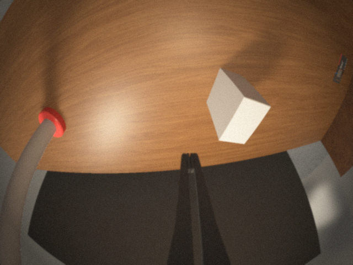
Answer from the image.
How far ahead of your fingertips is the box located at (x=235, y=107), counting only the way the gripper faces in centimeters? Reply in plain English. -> The approach-axis offset between the TCP and the box is 4.8 centimetres.
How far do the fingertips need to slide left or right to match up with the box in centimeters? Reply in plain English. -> To be in line with the box, the fingertips should slide 5.7 centimetres right.
